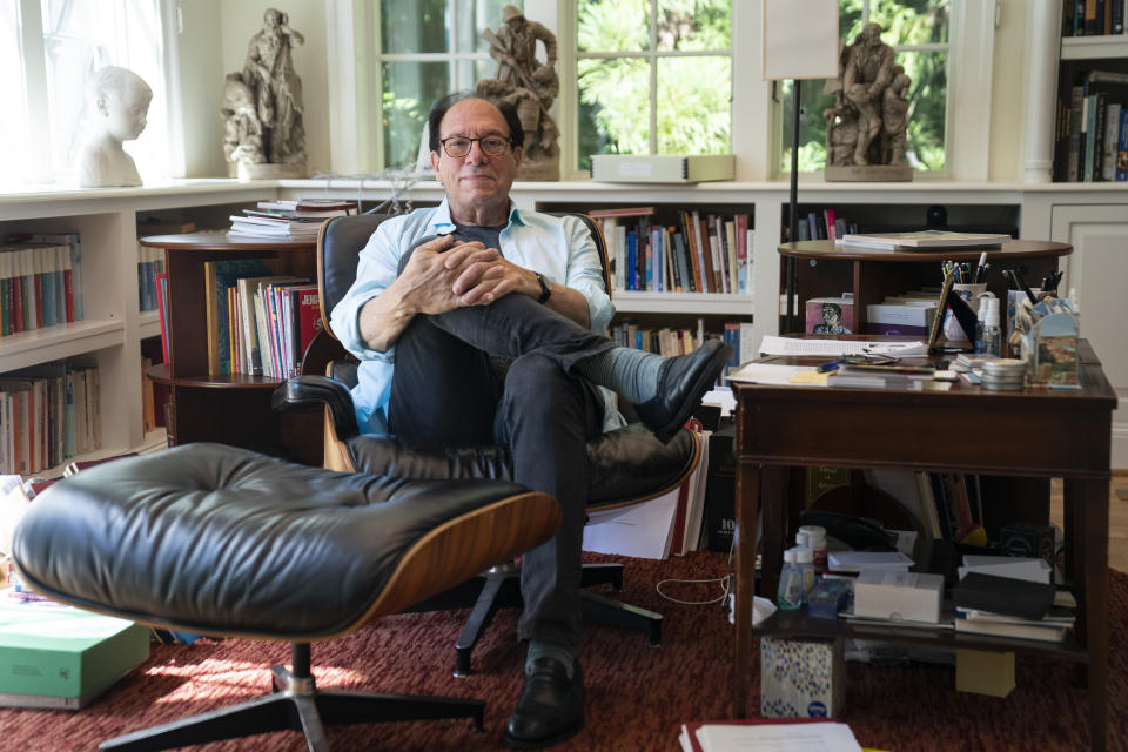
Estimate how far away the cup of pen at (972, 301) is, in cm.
226.6
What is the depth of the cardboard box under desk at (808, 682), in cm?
195.3
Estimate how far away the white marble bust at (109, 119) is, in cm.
340.2
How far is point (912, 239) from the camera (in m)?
2.598
